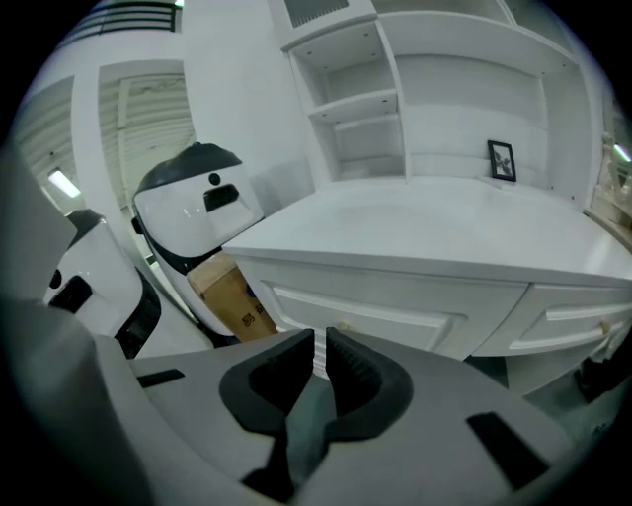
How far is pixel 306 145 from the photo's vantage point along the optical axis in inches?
17.28

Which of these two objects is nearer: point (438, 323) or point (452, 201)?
point (438, 323)

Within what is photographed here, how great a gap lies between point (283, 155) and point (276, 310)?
819 mm

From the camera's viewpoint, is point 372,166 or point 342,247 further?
point 372,166

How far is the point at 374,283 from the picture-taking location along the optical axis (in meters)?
0.148

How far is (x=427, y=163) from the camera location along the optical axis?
480mm

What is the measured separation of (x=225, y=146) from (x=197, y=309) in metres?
1.116

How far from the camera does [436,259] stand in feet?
0.352

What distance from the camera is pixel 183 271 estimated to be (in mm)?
477

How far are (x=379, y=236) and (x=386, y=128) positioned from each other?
0.635 meters

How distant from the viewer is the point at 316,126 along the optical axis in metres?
0.415

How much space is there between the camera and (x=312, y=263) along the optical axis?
169 mm

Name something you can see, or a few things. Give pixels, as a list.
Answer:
- small knob [344,326]

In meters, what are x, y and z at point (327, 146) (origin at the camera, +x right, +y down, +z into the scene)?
(0.033, -0.411, 0.499)

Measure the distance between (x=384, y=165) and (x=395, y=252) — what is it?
610mm

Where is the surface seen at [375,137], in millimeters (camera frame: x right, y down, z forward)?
(242, -498, 521)

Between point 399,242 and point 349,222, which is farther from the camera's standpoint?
point 349,222

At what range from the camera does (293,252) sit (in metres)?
0.172
